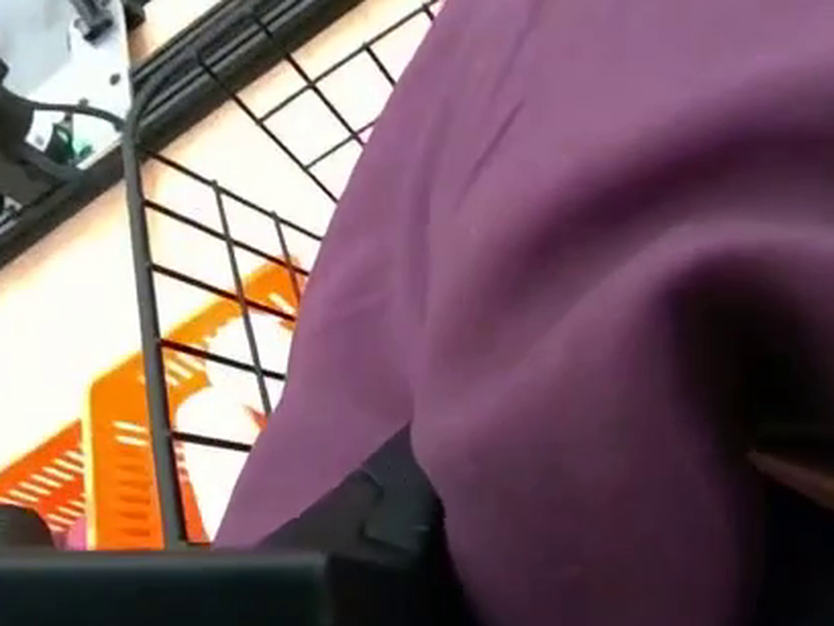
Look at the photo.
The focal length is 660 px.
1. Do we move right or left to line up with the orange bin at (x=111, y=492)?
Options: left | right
left
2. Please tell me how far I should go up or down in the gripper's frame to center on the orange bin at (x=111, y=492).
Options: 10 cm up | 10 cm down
10 cm down
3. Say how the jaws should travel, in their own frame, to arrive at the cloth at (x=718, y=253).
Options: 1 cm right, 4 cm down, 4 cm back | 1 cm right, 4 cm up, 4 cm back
1 cm right, 4 cm up, 4 cm back
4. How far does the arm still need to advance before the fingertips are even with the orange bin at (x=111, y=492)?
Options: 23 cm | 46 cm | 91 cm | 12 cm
12 cm
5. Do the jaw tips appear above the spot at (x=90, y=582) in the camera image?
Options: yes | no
yes
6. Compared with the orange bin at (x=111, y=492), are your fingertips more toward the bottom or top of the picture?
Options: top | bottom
top
